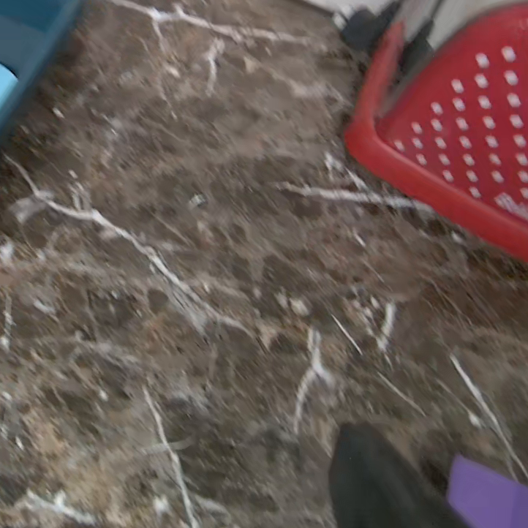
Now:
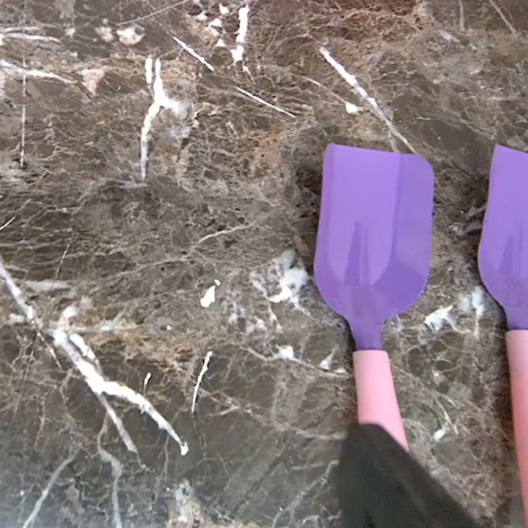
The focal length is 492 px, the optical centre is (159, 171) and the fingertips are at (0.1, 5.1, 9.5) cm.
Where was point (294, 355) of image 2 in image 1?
out of view
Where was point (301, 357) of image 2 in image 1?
out of view
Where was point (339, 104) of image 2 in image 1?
[464, 413]
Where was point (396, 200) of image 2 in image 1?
out of view
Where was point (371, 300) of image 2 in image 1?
out of view
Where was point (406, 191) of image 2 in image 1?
[520, 522]
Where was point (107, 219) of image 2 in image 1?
[263, 461]
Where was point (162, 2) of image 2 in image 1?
[328, 285]
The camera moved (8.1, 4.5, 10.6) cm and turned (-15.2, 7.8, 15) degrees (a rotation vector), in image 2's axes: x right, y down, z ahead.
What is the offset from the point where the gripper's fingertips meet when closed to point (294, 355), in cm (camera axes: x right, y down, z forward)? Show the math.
Match in image 1: out of view, so can't triangulate
Depth ≈ 25.8 cm
Right of the camera ≈ 7.1 cm
Down from the camera ≈ 9.0 cm
From the fingertips = (right, down, depth) - fingertips = (7.1, 9.0, 25.8) - (0.1, 5.1, 9.5) = (7.0, 3.9, 16.3) cm
Between the fingers? no
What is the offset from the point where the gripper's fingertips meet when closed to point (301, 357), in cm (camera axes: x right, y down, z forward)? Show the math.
Match in image 1: out of view, so can't triangulate
Depth ≈ 25.8 cm
Right of the camera ≈ 7.5 cm
Down from the camera ≈ 9.1 cm
From the fingertips = (right, down, depth) - fingertips = (7.5, 9.1, 25.8) - (0.1, 5.1, 9.5) = (7.4, 4.0, 16.3) cm
Between the fingers? no
